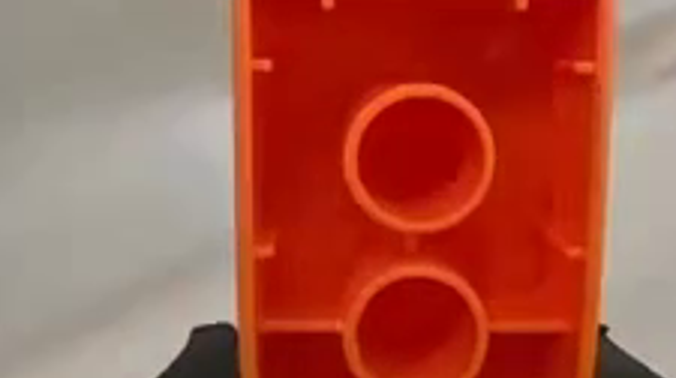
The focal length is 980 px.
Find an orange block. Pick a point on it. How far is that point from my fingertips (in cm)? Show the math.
Where the fingertips would meet: at (411, 371), depth ≈ 11.0 cm
Orange block: at (422, 253), depth ≈ 8.7 cm
Forward = object depth - fingertip depth = 8.7 - 11.0 = -2.3 cm
Right of the fingertips ≈ -0.1 cm
Down from the fingertips ≈ -1.4 cm
Distance = √(forward² + right² + down²) = √((-2.3)² + (-0.1)² + (-1.4)²) = 2.7 cm
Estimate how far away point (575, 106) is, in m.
0.083
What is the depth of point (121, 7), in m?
0.234
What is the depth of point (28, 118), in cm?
23.7
